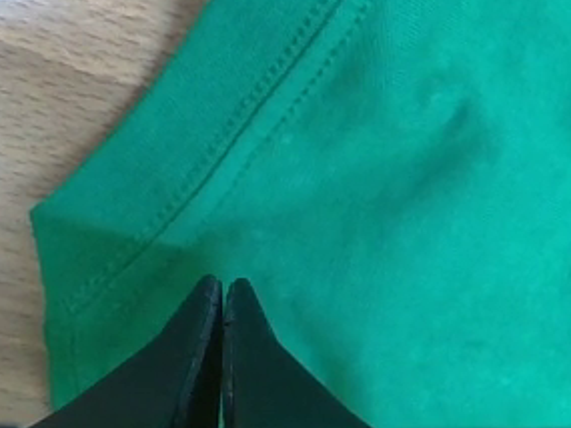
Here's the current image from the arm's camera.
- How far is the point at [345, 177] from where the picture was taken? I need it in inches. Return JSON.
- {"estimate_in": 6.5}
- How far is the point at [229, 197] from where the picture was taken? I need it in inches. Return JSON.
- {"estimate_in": 6.2}
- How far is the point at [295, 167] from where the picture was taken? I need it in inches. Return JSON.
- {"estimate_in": 6.3}
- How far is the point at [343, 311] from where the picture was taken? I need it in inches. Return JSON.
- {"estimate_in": 6.7}
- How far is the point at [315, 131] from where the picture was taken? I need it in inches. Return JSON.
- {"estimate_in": 6.2}
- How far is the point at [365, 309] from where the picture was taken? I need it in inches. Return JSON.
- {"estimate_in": 6.8}
